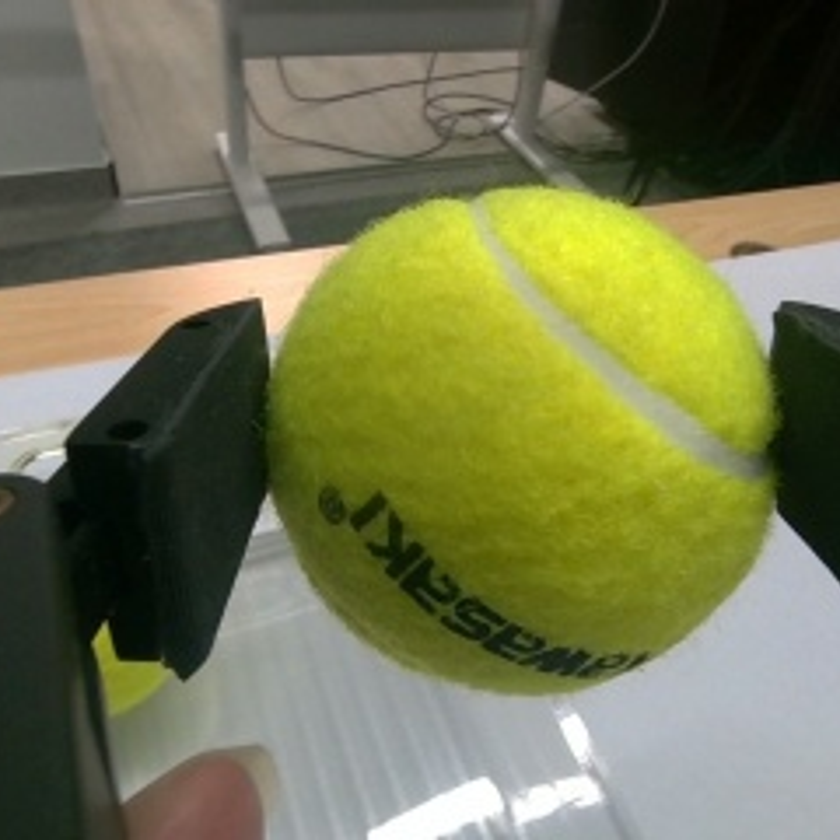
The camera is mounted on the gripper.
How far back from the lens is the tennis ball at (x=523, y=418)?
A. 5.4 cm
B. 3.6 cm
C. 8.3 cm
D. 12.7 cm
C
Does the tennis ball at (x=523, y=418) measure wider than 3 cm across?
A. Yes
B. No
A
